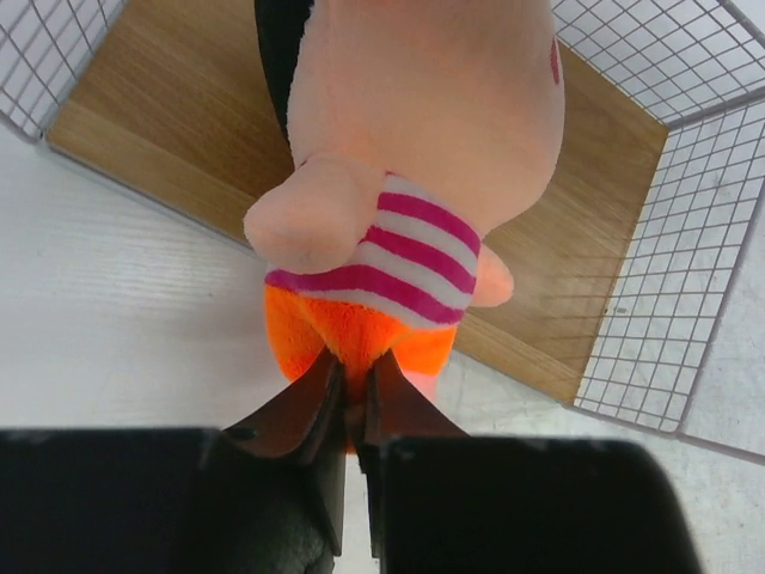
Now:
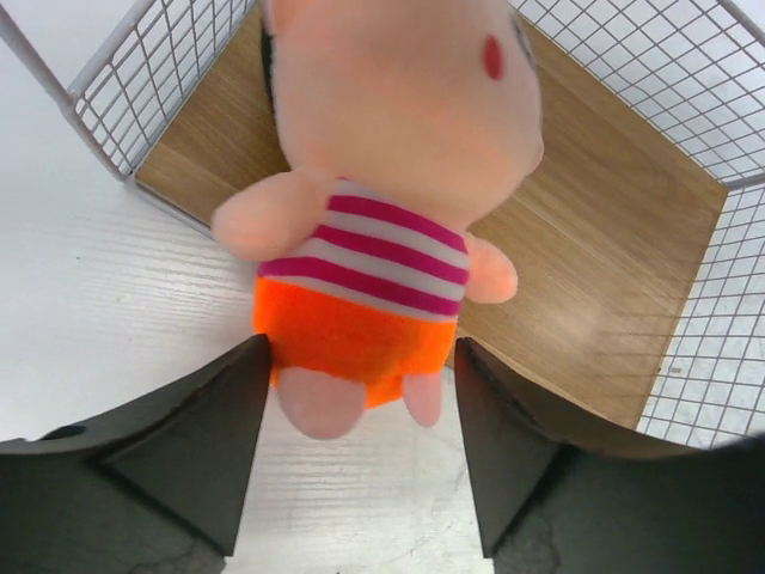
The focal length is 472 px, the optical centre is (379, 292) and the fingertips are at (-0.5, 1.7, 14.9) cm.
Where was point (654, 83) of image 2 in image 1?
[590, 20]
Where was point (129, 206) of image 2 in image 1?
[44, 172]
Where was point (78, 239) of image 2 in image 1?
out of view
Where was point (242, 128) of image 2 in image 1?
[160, 82]
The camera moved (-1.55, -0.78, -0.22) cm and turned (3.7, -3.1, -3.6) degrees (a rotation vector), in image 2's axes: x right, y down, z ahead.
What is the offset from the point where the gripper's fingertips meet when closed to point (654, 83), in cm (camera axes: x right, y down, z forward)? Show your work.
Same point in image 1: (590, 20)
Lens distortion: small
Corrected for the turn = (590, 20) rotated by (-3.7, 3.1, 3.6) degrees = (629, 67)
Shift in x = 629 - 654 = -25 px
Pixels from centre = 629 - 379 = 250 px
Depth = (focal length * move right - pixels from centre * move ahead) / shift = (472 * (-1.55) - 250 * (-0.22)) / (-25) = (-731.6 - (-55)) / (-25) = -676.6 / (-25) = 27.1 cm
Right of the camera: about 16.0 cm
Down from the camera: about -12.2 cm
Offset = (right, down, depth) - fingertips = (16.0, -12.2, 27.1) - (-0.5, 1.7, 14.9) = (16.5, -13.9, 12.2) cm
Would closing now pinch that exact spot? no
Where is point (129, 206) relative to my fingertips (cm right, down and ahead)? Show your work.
Same point in image 1: (44, 172)
Lens distortion: small
Corrected for the turn = (44, 172) rotated by (-3.7, 3.1, 3.6) degrees = (92, 189)
Shift in x = 92 - 129 = -37 px
Pixels from centre = 92 - 379 = -287 px
Depth = (focal length * move right - pixels from centre * move ahead) / shift = (472 * (-1.55) - (-287) * (-0.22)) / (-37) = (-731.6 - 63.14) / (-37) = -794.74 / (-37) = 21.5 cm
Right of the camera = (x - centre x) * depth / focal length = (129 - 379) * 21.5 / 472 = -11.4 cm
Down from the camera = (y - centre y) * depth / focal length = (206 - 292) * 21.5 / 472 = -3.9 cm
Offset = (right, down, depth) - fingertips = (-11.4, -3.9, 21.5) - (-0.5, 1.7, 14.9) = (-10.9, -5.6, 6.6) cm
Would closing now pinch that exact spot? no
